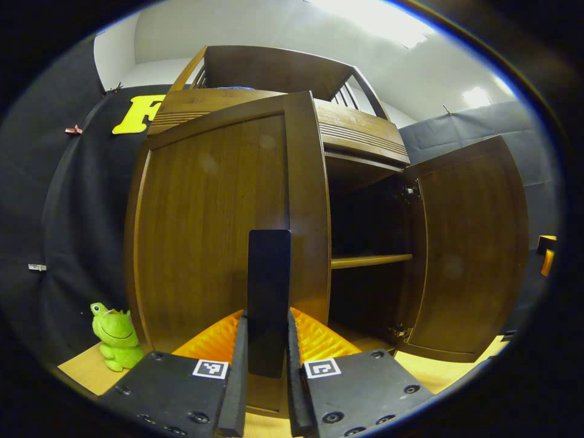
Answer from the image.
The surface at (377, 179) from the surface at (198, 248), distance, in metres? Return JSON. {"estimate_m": 0.496}
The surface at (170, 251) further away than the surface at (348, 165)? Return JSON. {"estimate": false}
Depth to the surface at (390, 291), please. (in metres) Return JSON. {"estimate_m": 0.456}
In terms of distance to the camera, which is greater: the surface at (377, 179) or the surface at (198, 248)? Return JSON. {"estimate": "surface at (377, 179)"}
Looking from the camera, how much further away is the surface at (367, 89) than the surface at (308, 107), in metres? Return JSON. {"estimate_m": 0.351}
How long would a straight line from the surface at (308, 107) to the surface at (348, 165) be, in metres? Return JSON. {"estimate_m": 0.249}
